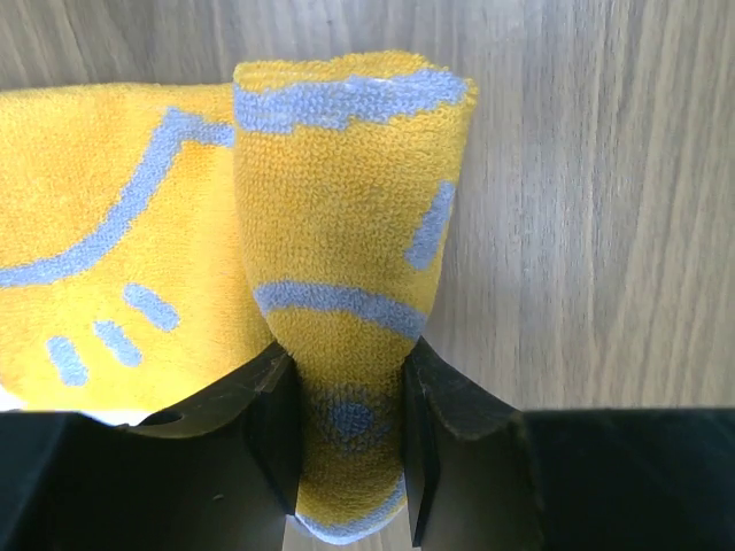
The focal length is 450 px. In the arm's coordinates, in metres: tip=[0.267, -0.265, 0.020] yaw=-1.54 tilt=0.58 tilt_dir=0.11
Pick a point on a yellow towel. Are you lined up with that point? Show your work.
Yellow towel: pixel (187, 224)
Going straight down, the gripper lands at: (353, 330)
Gap right in the image ≈ -0.050 m
Gap up in the image ≈ 0.037 m
Image right, in the arm's axes = (cos(yaw), sin(yaw)) = (cos(-1.54), sin(-1.54)) = (0.031, -1.000)
Image up, in the arm's axes = (-sin(yaw), cos(yaw)) = (1.000, 0.031)
Move = gap right * image right + gap up * image up = -0.050 * (0.031, -1.000) + 0.037 * (1.000, 0.031) = (0.035, 0.051) m
Goal = tip + move = (0.267, -0.265) + (0.035, 0.051) = (0.302, -0.214) m
Distance to move = sqrt(0.035^2 + 0.051^2) = 0.062 m
Lined up (within 0.02 m)? 0.062 >= 0.02, so no
